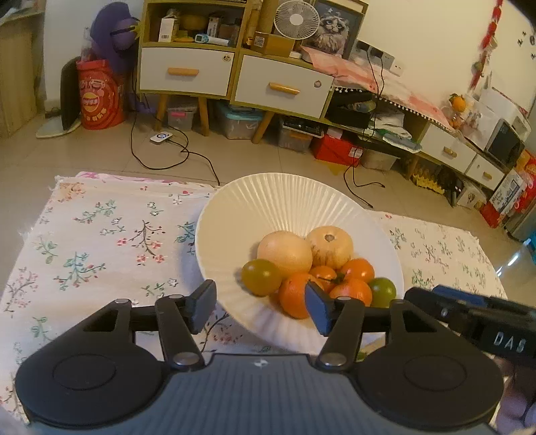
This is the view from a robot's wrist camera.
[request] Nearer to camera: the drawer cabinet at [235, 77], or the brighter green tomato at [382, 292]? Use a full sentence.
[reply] Between the drawer cabinet at [235, 77] and the brighter green tomato at [382, 292], the one more in the foreground is the brighter green tomato.
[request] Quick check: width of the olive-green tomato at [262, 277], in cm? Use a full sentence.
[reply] From the image, the width of the olive-green tomato at [262, 277] is estimated at 3.2 centimeters.
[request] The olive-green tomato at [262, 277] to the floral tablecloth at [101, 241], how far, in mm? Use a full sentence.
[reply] The 3D distance between the olive-green tomato at [262, 277] and the floral tablecloth at [101, 241] comes to 165 millimeters.
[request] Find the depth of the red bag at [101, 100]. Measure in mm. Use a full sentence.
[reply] The z-distance from the camera to the red bag at [101, 100] is 824 millimeters.
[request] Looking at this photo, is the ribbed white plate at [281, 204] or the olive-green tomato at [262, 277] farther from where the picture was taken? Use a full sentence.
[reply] Measured from the camera, the farther of the ribbed white plate at [281, 204] and the olive-green tomato at [262, 277] is the ribbed white plate.
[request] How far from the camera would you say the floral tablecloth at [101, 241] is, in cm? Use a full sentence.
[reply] From the lens, the floral tablecloth at [101, 241] is about 21.3 centimeters away.
